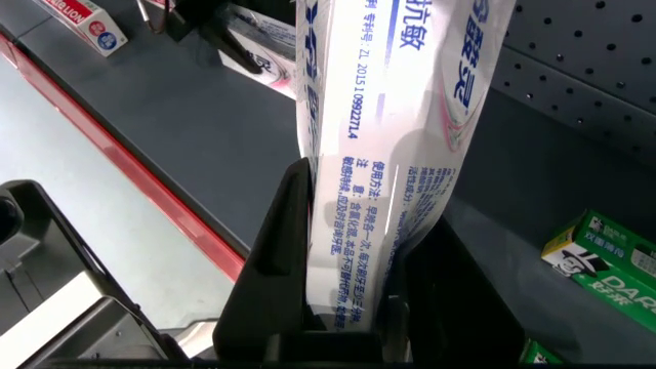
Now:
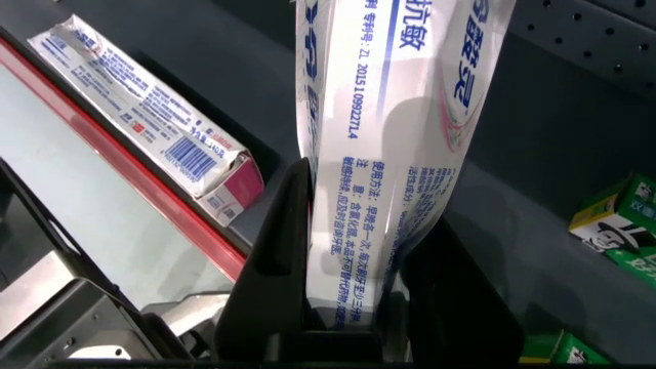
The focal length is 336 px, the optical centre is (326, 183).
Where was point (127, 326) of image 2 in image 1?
[147, 343]
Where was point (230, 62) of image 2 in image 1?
[251, 108]
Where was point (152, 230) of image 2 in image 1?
[160, 256]
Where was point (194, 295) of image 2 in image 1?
[200, 321]
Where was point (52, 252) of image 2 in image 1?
[83, 272]
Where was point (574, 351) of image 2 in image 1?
[538, 356]
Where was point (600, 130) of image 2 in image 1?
[567, 171]
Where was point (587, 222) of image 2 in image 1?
[554, 250]
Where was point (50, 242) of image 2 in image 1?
[82, 263]
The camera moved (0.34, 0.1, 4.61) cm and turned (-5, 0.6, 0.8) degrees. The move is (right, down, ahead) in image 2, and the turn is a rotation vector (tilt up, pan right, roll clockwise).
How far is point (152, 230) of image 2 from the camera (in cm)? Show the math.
Same point in image 1: (160, 256)
Lens distortion: small
Without the rotation = (160, 256) rotated by (5, -0.6, -0.8) degrees = (159, 228)
Parallax in x = 159 − 152 = 7 px, too small to triangulate
Depth by eye ≈ 115.8 cm
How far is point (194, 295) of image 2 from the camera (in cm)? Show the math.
Same point in image 1: (200, 321)
Lens distortion: small
Without the rotation = (200, 321) rotated by (5, -0.6, -0.8) degrees = (202, 290)
Parallax in x = 202 − 194 = 8 px, too small to triangulate
Depth by eye ≈ 106.7 cm
